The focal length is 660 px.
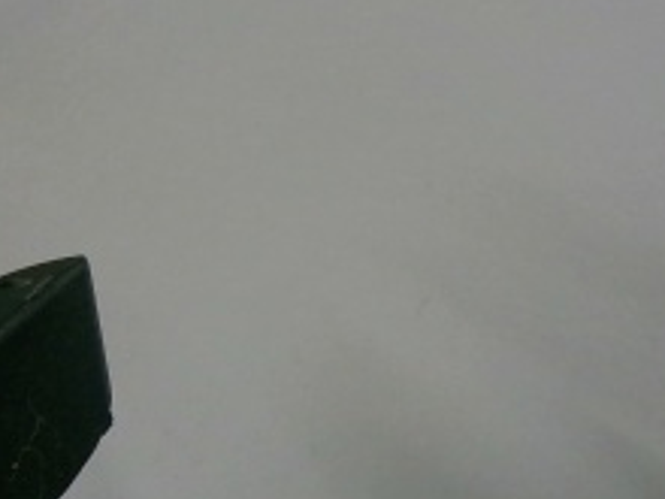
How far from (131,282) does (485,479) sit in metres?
0.11

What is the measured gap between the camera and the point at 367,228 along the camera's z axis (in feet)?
0.58

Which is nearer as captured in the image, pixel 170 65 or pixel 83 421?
pixel 83 421

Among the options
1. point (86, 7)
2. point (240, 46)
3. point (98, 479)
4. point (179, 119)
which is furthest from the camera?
point (86, 7)

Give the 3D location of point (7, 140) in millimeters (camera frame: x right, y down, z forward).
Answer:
(-123, -41, 262)

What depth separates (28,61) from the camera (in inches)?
12.03

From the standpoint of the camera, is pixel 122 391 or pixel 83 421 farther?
pixel 122 391

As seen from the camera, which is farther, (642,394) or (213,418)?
(213,418)

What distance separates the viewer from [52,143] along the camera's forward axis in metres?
0.25

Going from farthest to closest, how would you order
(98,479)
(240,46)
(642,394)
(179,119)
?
(240,46) > (179,119) > (98,479) > (642,394)

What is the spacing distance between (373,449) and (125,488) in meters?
0.05

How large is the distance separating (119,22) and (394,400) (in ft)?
0.80

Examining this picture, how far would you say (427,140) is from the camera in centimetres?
19.5

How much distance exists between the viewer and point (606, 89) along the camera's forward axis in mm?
190

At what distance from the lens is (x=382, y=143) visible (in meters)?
0.20

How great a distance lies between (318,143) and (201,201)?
0.04 meters

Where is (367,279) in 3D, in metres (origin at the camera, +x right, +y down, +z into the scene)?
(0.009, 0.008, 0.164)

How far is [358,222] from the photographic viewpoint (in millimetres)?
179

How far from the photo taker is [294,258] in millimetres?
176

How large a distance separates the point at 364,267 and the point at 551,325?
49 millimetres

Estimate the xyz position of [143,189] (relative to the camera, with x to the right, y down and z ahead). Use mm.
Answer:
(-60, -19, 216)

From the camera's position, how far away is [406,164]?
7.49 inches

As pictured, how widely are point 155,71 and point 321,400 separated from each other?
0.578 ft
